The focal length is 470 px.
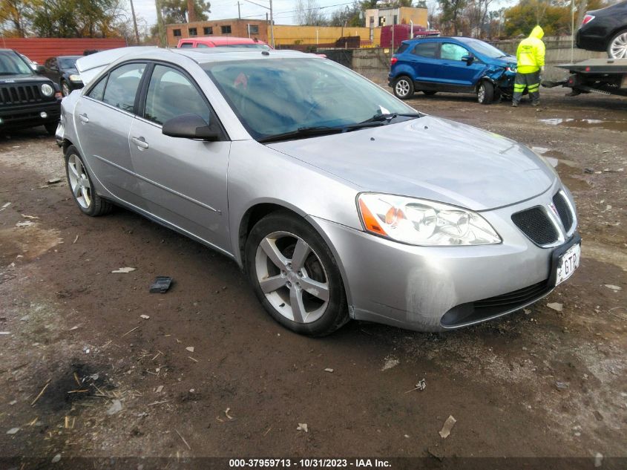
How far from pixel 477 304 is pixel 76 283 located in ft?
9.71

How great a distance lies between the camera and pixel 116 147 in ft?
13.1

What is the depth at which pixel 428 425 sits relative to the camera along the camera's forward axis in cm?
224

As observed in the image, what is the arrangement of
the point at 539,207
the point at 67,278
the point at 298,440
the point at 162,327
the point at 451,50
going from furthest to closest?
the point at 451,50, the point at 67,278, the point at 162,327, the point at 539,207, the point at 298,440

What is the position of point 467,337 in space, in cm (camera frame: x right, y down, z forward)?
(94, 62, 289)

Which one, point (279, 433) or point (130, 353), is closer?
point (279, 433)

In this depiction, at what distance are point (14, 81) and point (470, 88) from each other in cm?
1089

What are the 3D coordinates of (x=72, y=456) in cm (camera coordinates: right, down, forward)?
(-107, 98, 210)

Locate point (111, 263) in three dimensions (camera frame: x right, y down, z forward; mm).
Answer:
(-1708, 245, 4020)

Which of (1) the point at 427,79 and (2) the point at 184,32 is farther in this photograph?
(2) the point at 184,32

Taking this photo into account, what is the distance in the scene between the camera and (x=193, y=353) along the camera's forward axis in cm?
280

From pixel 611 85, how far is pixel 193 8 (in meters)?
63.4

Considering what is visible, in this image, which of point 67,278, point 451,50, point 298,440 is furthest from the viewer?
point 451,50

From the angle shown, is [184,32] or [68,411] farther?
[184,32]

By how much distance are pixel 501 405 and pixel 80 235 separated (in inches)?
159

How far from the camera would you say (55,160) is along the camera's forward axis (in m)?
8.06

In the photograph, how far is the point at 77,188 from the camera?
5.10 m

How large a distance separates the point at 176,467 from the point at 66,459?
497 millimetres

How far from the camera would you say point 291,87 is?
135 inches

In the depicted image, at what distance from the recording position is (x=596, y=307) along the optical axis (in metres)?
3.16

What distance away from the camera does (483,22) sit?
46.8 metres

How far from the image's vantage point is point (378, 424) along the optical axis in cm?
226

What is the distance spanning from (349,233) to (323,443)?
100 cm
